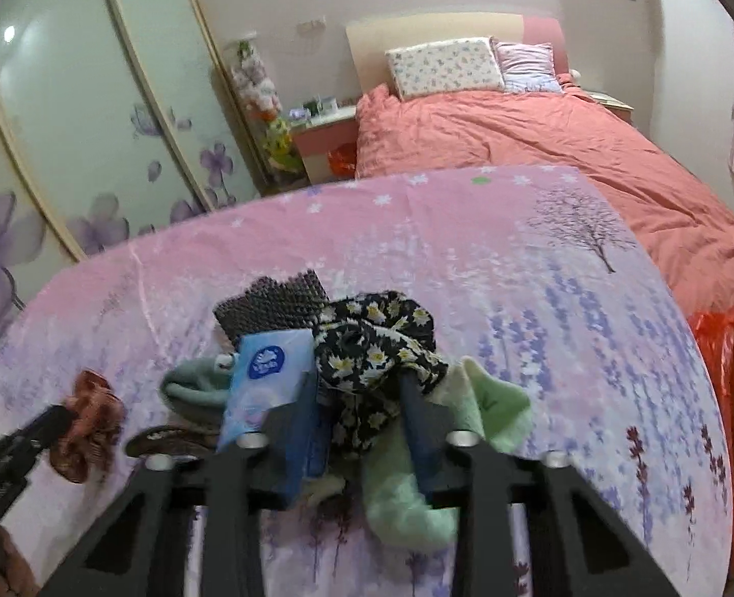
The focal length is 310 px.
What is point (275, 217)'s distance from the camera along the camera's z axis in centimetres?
34.5

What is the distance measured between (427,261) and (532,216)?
11.5 cm

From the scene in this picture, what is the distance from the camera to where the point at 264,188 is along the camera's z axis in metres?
2.149

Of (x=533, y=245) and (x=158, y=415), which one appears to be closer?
(x=158, y=415)

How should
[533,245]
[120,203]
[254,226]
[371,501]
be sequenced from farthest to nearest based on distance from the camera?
1. [120,203]
2. [254,226]
3. [533,245]
4. [371,501]

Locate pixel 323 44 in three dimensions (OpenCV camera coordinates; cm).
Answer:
(-26.5, -163.8, 151.7)

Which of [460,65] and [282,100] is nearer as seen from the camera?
[460,65]

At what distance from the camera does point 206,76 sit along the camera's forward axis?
56.02 inches

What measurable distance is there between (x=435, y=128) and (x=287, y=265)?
117.5 centimetres

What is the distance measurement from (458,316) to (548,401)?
81 mm

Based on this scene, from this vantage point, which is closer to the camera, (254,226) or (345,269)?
(345,269)

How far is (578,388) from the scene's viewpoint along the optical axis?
5.74 inches

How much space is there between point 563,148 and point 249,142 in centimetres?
197.2

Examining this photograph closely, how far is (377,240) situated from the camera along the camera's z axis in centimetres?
27.2

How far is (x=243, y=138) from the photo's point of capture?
1893 millimetres

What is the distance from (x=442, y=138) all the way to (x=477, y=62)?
965 mm

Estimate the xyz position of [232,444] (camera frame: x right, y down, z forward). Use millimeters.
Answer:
(-36, 39, 72)

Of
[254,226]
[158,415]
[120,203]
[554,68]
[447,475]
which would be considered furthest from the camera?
[554,68]

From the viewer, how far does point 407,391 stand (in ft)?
0.335

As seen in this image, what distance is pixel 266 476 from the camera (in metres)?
0.066

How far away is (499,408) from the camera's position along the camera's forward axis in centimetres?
12.9

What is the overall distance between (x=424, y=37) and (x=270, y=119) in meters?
1.132

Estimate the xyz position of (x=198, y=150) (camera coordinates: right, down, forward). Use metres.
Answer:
(-0.918, -0.818, 1.411)
